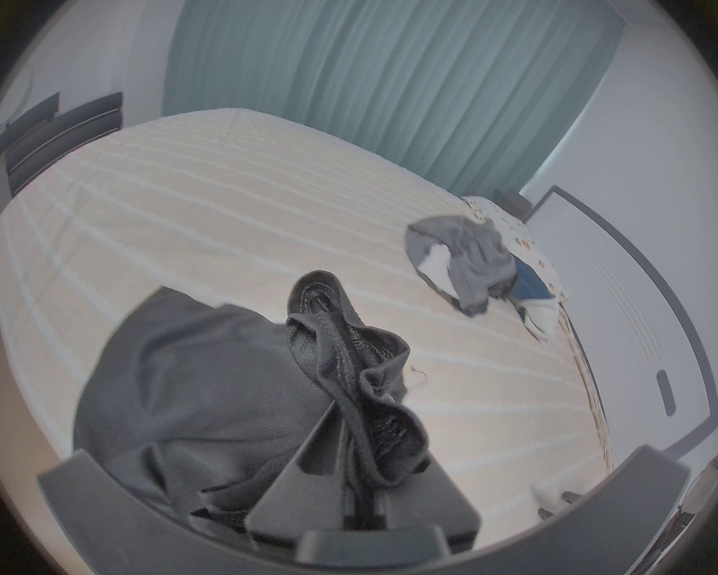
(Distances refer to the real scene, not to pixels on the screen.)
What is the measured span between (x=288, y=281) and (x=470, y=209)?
3.735 ft

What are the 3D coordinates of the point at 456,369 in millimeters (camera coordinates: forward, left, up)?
(277, -148, -124)

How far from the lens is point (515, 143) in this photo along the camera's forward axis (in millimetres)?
1015

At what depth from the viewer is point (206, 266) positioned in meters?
0.228

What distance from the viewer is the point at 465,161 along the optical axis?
3.933ft

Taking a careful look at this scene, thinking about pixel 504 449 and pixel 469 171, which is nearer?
pixel 504 449

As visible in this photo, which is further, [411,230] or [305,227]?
[411,230]

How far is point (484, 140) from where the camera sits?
1.067 meters

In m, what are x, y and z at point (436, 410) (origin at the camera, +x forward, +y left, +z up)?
(0.223, -0.098, -0.156)

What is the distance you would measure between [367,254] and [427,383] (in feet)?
0.777

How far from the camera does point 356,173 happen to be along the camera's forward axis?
656 millimetres

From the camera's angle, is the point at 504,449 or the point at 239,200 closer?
the point at 504,449

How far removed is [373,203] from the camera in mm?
530

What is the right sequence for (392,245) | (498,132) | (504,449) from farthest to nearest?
1. (498,132)
2. (392,245)
3. (504,449)

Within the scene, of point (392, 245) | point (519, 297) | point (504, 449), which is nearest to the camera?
point (504, 449)

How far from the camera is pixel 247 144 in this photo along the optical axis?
518 millimetres

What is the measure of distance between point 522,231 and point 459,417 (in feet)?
3.593

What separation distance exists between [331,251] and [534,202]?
1.507 meters

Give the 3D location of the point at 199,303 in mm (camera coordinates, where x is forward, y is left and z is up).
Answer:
(191, 177, -17)

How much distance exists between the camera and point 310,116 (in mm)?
1160

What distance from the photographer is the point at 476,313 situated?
391mm

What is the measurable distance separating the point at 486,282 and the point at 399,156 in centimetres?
130.3

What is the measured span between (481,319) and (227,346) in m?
0.442
